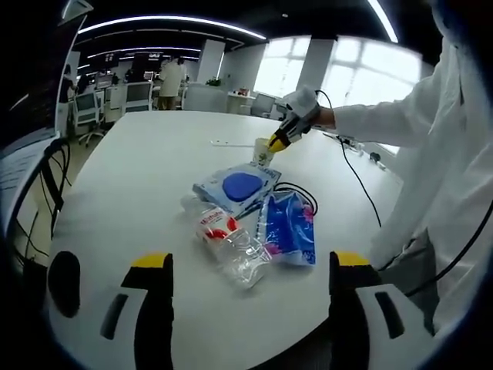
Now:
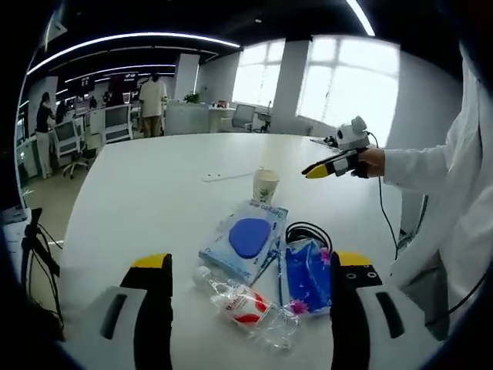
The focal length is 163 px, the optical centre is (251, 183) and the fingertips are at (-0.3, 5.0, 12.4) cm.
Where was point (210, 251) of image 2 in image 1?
[203, 186]
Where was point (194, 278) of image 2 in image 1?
[183, 204]
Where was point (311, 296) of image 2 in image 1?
[285, 239]
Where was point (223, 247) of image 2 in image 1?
[216, 188]
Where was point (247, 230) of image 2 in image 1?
[240, 181]
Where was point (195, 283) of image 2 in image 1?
[183, 208]
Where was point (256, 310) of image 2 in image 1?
[226, 227]
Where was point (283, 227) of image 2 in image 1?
[273, 184]
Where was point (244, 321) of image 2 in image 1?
[213, 236]
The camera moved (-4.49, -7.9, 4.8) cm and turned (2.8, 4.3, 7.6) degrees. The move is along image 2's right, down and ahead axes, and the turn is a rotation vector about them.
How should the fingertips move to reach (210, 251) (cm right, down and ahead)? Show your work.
Same point in image 1: (203, 186)
Lens distortion: too large to triangulate
Depth ≈ 26.0 cm
Right of the camera ≈ -7.3 cm
Down from the camera ≈ 11.8 cm
From the fingertips = (right, down, depth) - fingertips = (-7.3, 11.8, 26.0) - (-0.3, 5.0, 12.4) = (-7.0, 6.8, 13.6) cm
Would closing now pinch that exact spot? no
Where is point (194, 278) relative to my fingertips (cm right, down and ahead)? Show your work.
Same point in image 1: (183, 204)
Lens distortion: too large to triangulate
Depth ≈ 19.2 cm
Right of the camera ≈ -8.2 cm
Down from the camera ≈ 13.5 cm
From the fingertips = (right, down, depth) - fingertips = (-8.2, 13.5, 19.2) - (-0.3, 5.0, 12.4) = (-7.9, 8.5, 6.8) cm
Would closing now pinch that exact spot? no
